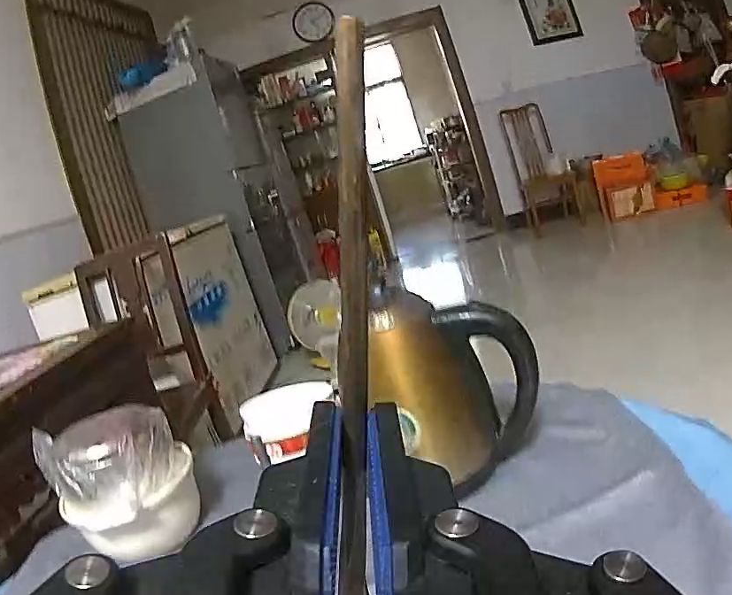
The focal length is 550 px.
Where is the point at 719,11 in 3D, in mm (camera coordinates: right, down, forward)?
(3419, -2662, 3859)

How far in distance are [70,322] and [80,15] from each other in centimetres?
216.1

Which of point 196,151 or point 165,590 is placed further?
point 196,151

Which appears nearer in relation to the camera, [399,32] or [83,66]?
[83,66]

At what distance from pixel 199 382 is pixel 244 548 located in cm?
166.6

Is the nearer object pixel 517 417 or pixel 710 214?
pixel 517 417

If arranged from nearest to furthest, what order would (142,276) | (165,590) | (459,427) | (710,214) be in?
(165,590), (459,427), (142,276), (710,214)

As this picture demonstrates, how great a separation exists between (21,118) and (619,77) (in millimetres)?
4520

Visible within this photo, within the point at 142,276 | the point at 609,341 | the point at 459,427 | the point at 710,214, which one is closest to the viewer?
the point at 459,427

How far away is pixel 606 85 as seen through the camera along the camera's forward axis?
4.185 meters

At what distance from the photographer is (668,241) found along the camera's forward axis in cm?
300.6

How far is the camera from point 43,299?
1753mm

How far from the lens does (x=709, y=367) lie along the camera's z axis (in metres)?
1.609

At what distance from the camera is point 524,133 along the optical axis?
431.1 cm

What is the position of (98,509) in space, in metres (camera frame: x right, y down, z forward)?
(-0.290, 0.236, 0.513)

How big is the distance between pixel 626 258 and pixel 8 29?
359.7 cm

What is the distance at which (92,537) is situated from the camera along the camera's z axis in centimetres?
52.9

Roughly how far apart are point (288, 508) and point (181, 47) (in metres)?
3.246

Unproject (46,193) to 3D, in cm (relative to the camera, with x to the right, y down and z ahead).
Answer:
(-149.9, -47.7, 220.8)

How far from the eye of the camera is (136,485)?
1.740 feet

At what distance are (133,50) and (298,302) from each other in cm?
225.4

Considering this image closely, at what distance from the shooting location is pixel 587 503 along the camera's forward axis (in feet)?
1.499

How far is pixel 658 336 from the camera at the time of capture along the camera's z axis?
1.960 metres
